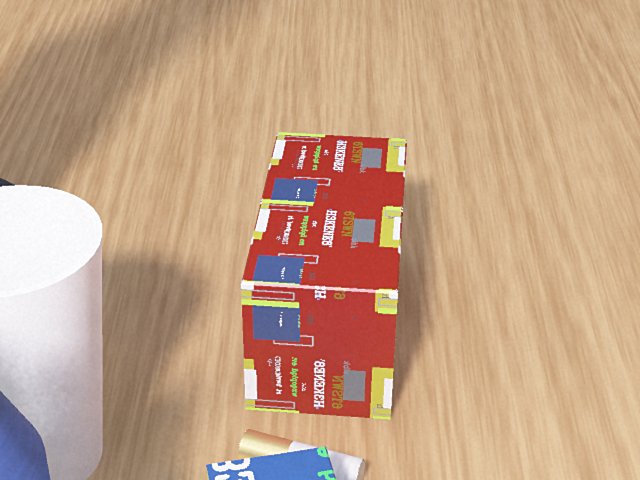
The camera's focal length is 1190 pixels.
(1) So how far is the spot at pixel (632, 459) from the box located at (325, 277) (inches)?
Solution: 5.9
(2) Which is the far one, the box located at (325, 277) or the spot at pixel (487, 328)?
Solution: spot at pixel (487, 328)
(3) How far is the spot at pixel (487, 328) away from the spot at pixel (185, 370) (inches)?
Solution: 5.6
(4) what is distance of the spot at pixel (185, 370) to the camera
In inches, please.
Solution: 21.1
(5) What depth does the camera see the spot at pixel (632, 459) at (inches)?
Solution: 19.4
(6) is the camera less than 9.1 inches away from the spot at pixel (99, 396)
Solution: nope
(7) hey which is further back, the spot at pixel (293, 317) or the spot at pixel (119, 325)
Solution: spot at pixel (119, 325)
(8) Under 10 inches from the camera, the spot at pixel (324, 333)?
Solution: nope
